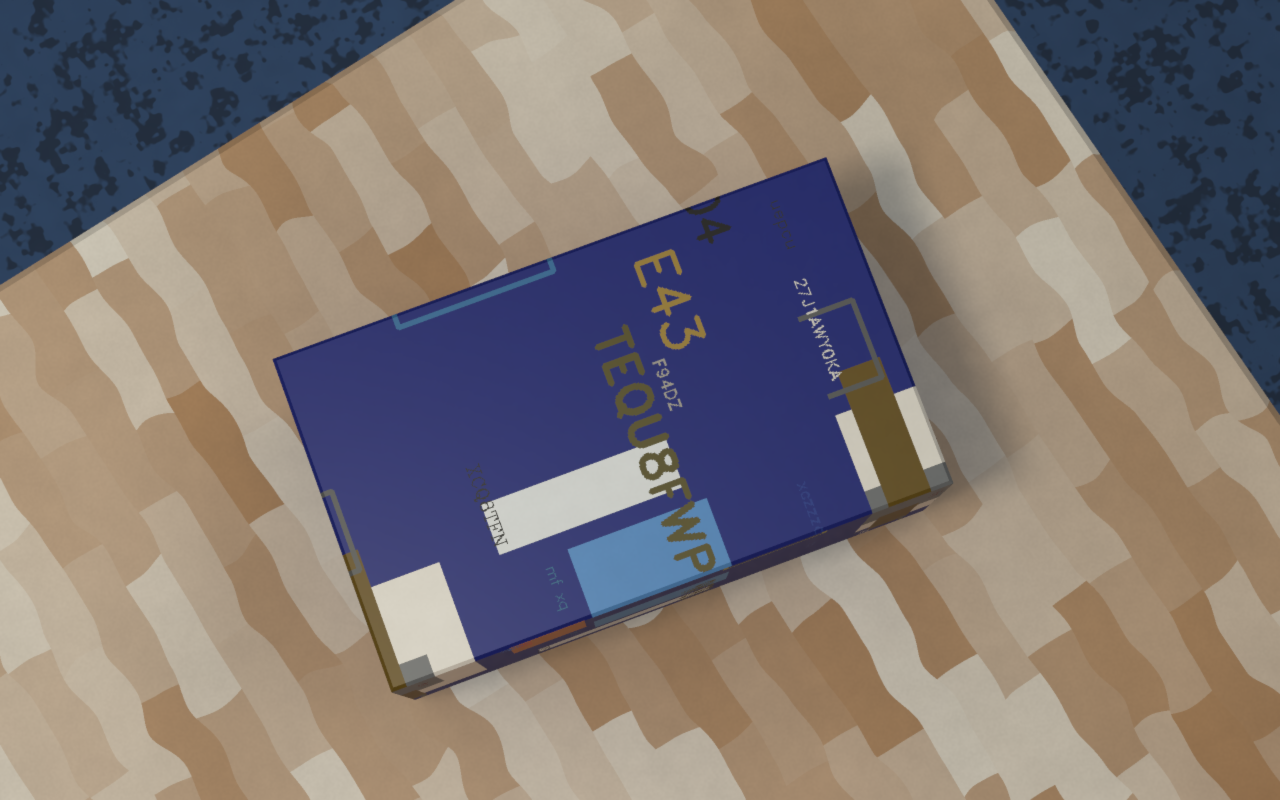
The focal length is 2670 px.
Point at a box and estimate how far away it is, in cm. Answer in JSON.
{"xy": [612, 430], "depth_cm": 56.8}
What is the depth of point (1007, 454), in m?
0.631
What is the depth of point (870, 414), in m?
0.569
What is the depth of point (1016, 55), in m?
0.644
